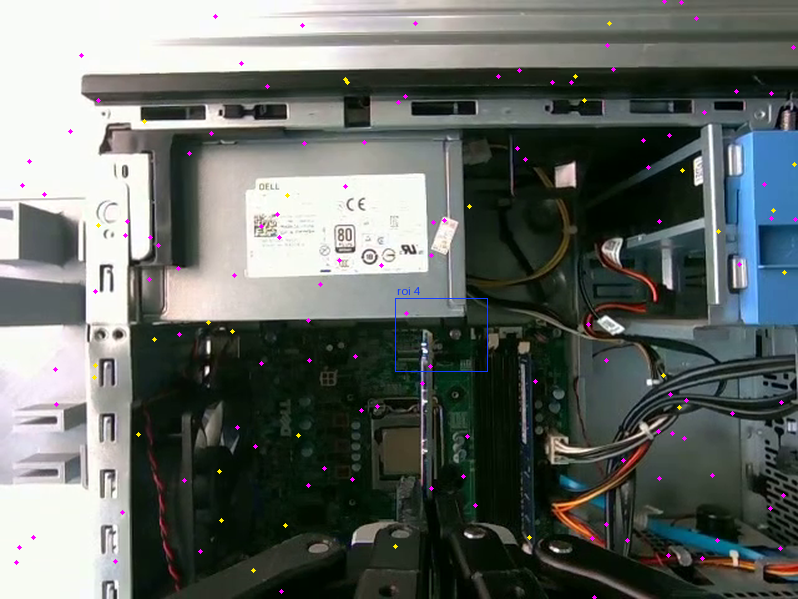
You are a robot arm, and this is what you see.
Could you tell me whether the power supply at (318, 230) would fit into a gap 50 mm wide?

No.

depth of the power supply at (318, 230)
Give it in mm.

Around 213 mm.

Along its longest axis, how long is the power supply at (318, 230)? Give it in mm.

Around 119 mm.

